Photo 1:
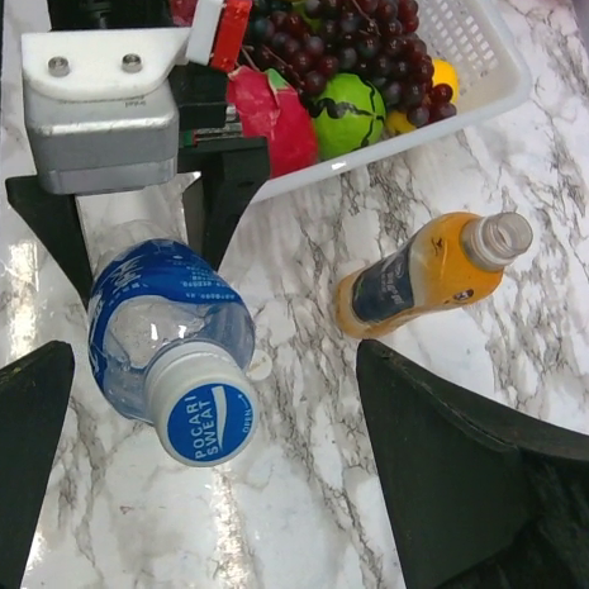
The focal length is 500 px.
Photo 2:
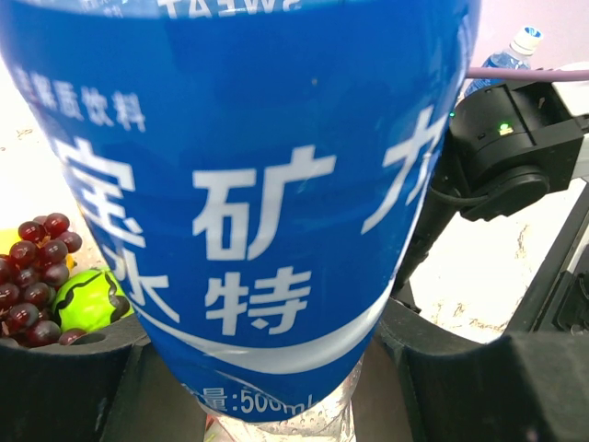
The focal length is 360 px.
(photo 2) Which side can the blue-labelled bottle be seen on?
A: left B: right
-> B
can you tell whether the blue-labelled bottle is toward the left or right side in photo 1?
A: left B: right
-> A
